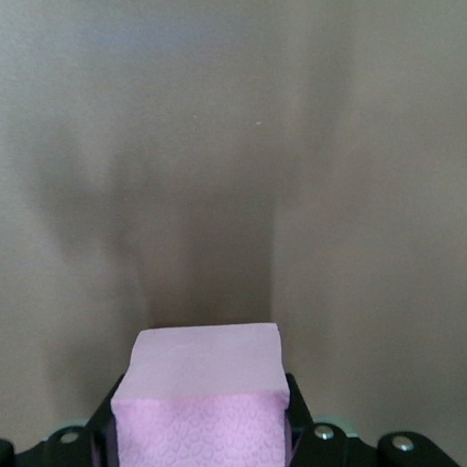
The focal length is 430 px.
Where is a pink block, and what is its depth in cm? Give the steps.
Position in the image: (200, 401)
Opposite edges: (112, 410), (284, 410)
Size in the image = 284 - 112 = 172 px
Actual size ≈ 5.2 cm
Distance from the camera = focal length * actual size / size in the image = 430 * 5.2 / 172 = 13.0 cm
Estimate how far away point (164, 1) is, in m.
0.168
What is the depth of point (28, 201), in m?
0.171
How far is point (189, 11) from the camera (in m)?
0.172
